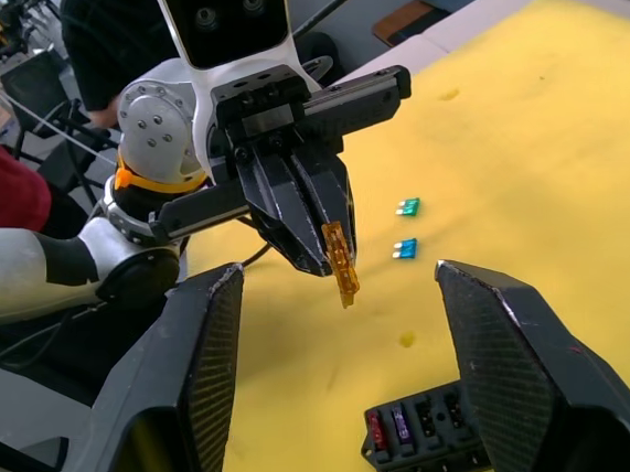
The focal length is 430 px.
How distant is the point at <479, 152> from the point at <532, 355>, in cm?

The distance is about 35.8 centimeters.

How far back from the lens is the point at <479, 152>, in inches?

About 15.3 inches from the camera.

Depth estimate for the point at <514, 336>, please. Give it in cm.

Somewhere near 6.7 centimeters.

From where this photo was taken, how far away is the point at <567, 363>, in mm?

Roughly 61 millimeters.

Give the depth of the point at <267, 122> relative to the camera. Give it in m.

Estimated at 0.168 meters.

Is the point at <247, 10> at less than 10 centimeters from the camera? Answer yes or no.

no

